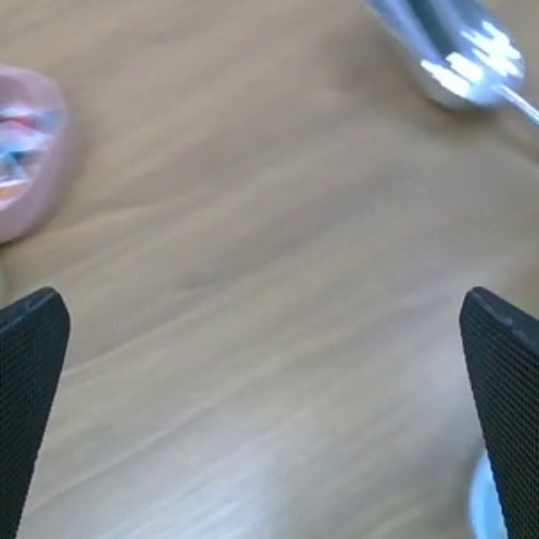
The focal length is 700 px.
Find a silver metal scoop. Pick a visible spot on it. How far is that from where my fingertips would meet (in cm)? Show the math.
Where the fingertips would meet: pixel (259, 304), depth: about 14.9 cm
Silver metal scoop: pixel (468, 64), depth: about 39.7 cm
Ahead = object depth - fingertip depth = 39.7 - 14.9 = 24.8 cm
Right of the fingertips: about 10.9 cm
Down from the fingertips: about -10.5 cm
Straight-line distance = sqrt(ahead^2 + right^2 + down^2) = sqrt(24.8^2 + 10.9^2 + (-10.5)^2) = 29.1 cm
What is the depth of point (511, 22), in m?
0.45
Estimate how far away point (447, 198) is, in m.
0.40
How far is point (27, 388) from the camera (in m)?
0.13
